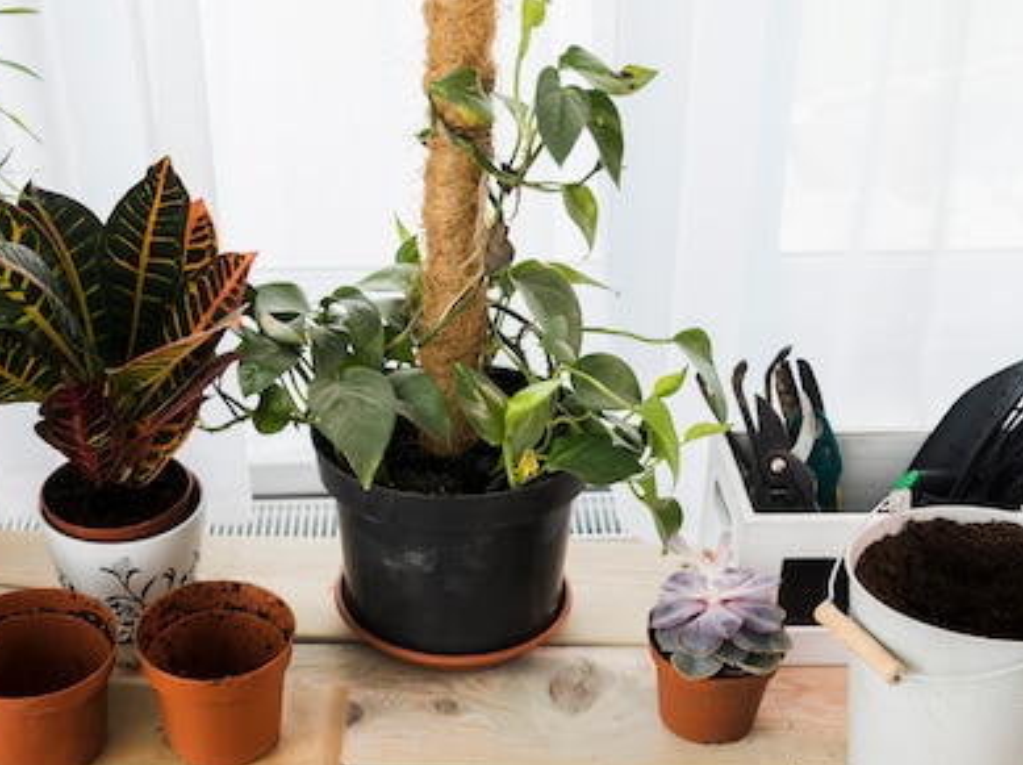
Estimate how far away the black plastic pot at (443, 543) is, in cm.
117.2
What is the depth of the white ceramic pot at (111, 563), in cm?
117.4
